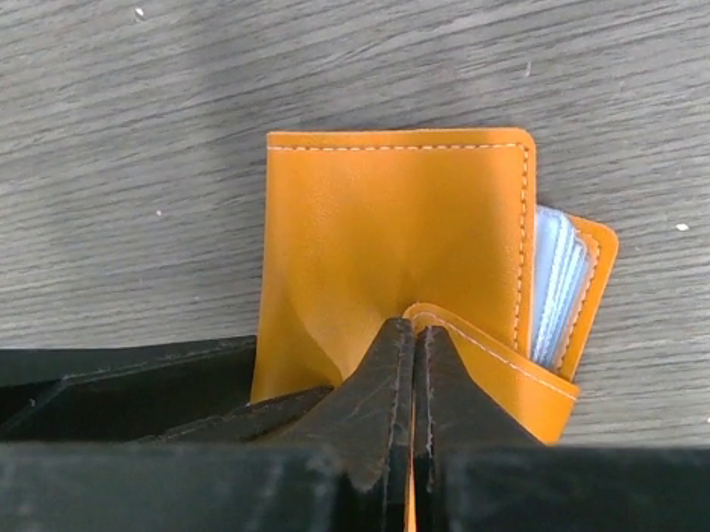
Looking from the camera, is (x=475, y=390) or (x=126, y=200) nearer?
(x=475, y=390)

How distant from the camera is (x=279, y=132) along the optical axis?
15.6 centimetres

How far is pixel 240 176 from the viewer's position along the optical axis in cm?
17.8

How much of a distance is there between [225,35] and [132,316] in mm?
84

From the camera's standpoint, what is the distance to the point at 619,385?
0.518 feet

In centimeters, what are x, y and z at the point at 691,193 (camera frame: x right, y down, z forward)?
(7.8, -1.7, 14.4)

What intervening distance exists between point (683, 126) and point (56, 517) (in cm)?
14.7

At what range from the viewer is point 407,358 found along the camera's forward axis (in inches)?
4.69

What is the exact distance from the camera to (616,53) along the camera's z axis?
0.143m

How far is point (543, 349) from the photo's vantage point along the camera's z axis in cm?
15.1

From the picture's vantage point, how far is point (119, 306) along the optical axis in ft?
0.654

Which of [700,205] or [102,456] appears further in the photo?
[700,205]

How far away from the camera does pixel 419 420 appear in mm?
91

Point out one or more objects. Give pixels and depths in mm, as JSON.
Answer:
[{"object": "card holder", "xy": [389, 228], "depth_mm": 150}]

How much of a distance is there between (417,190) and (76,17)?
108 millimetres

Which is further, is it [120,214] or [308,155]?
[120,214]

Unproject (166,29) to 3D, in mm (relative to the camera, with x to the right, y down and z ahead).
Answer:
(-48, -62, 177)

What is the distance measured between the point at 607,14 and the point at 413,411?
4.05 inches
